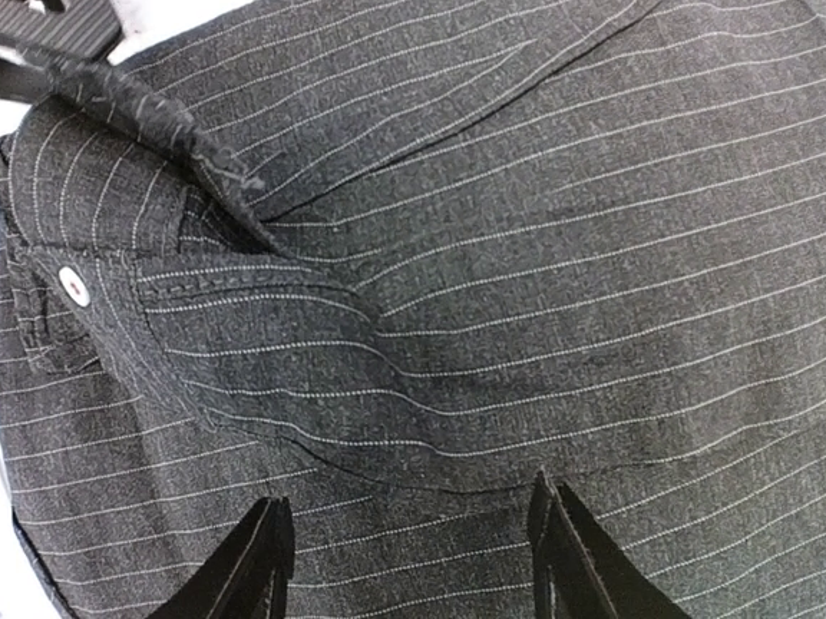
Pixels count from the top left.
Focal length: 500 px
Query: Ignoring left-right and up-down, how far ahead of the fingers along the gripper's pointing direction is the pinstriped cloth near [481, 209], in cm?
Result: 6.5 cm
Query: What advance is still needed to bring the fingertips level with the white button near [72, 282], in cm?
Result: 3.3 cm
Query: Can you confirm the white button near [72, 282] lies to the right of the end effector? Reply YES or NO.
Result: NO
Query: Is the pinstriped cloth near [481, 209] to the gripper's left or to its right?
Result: Right
